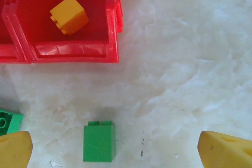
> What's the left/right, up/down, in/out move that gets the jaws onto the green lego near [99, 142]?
Left: 1.7 cm, down: 7.4 cm, forward: 6.7 cm
